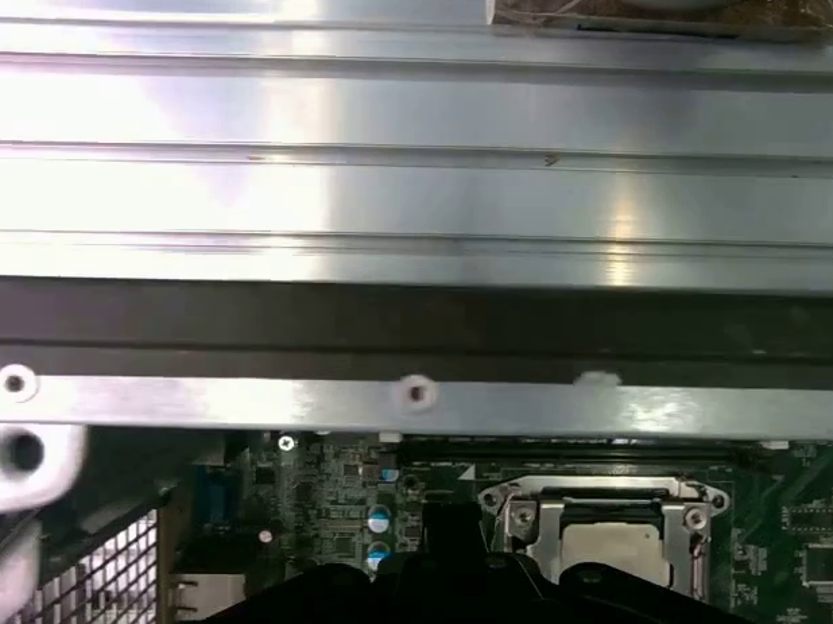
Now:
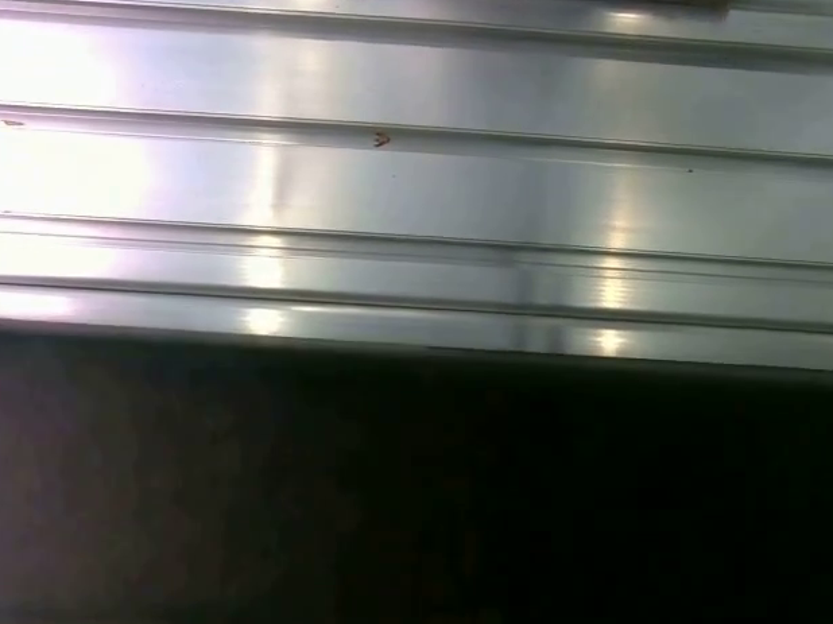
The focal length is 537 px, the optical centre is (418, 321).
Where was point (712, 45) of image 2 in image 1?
[812, 74]
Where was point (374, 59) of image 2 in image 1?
[543, 97]
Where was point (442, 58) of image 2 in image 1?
[598, 94]
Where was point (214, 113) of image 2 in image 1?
[419, 145]
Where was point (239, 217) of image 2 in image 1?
[441, 228]
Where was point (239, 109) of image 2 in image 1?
[438, 141]
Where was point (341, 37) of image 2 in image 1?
[517, 80]
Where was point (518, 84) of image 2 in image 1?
[658, 113]
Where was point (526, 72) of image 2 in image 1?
[664, 103]
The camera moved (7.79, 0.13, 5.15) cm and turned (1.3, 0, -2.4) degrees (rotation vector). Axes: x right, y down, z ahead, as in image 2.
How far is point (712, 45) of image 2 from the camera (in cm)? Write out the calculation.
Same point in image 1: (812, 74)
Lens distortion: small
Without the rotation = (812, 74) rotated by (-1.3, 0, 2.4) degrees = (818, 105)
Shift in x = 818 − 712 = 106 px
Pixels from centre = 818 − 418 = 400 px
Depth = (focal length × move right − pixels from centre × move ahead) ÷ shift = (537 × 7.79 − 400 × 5.15) ÷ 106 = (4183.23 − 2060) ÷ 106 = 2123.23 ÷ 106 = 20.0 cm
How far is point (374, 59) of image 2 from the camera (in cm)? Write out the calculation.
Same point in image 1: (543, 97)
Lens distortion: small
Without the rotation = (543, 97) rotated by (-1.3, 0, 2.4) degrees = (551, 117)
Shift in x = 551 − 374 = 177 px
Pixels from centre = 551 − 418 = 133 px
Depth = (focal length × move right − pixels from centre × move ahead) ÷ shift = (537 × 7.79 − 133 × 5.15) ÷ 177 = (4183.23 − 684.95) ÷ 177 = 3498.28 ÷ 177 = 19.8 cm
